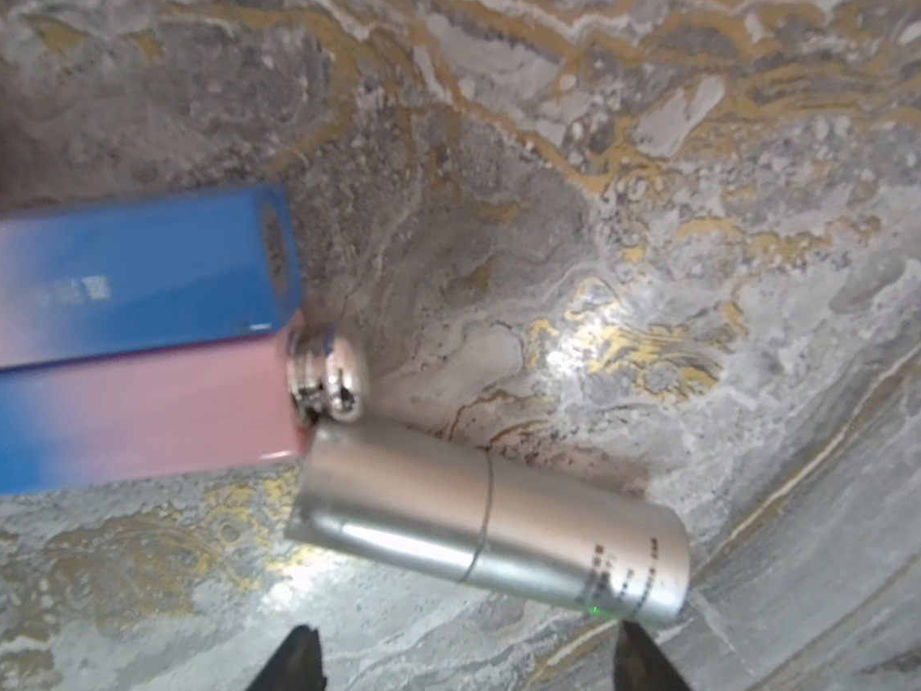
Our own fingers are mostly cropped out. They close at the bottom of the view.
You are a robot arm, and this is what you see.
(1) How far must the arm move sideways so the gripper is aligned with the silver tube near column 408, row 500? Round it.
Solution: 1 cm left
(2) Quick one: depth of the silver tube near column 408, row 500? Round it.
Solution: 9 cm
